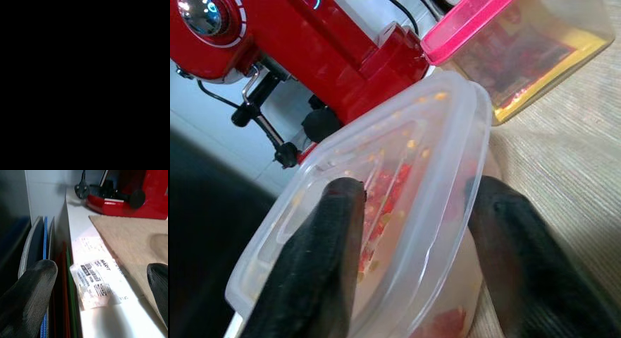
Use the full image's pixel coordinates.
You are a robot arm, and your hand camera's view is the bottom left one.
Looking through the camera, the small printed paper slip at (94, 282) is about 16.6 centimeters away.
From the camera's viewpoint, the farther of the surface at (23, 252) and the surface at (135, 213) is the surface at (135, 213).
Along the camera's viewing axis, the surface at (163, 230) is 34.5 centimeters out.
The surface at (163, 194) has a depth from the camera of 39.4 centimeters.
